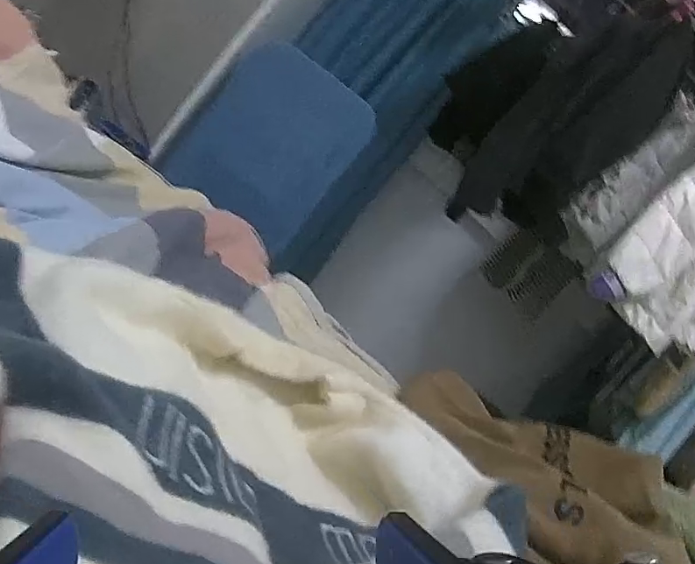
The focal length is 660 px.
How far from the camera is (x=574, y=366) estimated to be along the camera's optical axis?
229.0 centimetres

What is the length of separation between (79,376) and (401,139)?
2.036 metres

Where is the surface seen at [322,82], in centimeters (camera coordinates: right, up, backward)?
(-4.7, 48.2, -153.5)

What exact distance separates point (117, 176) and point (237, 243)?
0.186m

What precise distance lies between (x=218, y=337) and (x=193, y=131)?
3.524ft

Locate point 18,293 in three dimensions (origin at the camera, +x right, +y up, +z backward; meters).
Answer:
(-0.221, -0.003, -0.404)

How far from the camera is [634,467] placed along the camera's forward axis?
789 mm

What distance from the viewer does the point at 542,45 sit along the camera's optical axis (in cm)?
180.9

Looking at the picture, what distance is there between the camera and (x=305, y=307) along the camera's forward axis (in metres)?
0.935

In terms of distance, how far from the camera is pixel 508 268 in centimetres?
215.7

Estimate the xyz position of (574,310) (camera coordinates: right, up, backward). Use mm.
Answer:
(829, -82, -2287)

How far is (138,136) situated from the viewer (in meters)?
1.502

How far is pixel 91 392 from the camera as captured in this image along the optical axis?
1.103ft

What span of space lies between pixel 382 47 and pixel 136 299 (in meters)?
1.902

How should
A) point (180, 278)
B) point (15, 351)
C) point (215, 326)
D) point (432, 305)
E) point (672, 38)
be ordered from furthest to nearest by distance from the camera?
point (432, 305) → point (672, 38) → point (180, 278) → point (215, 326) → point (15, 351)

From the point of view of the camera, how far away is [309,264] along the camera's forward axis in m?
2.326

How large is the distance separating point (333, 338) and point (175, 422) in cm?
55.3

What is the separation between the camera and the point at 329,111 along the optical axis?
5.058 ft

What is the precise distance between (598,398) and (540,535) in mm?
1182

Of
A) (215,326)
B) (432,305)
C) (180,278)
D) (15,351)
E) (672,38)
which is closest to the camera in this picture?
(15,351)

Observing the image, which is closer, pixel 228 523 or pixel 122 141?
pixel 228 523

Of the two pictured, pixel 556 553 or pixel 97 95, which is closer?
pixel 556 553

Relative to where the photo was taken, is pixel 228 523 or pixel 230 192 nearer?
pixel 228 523
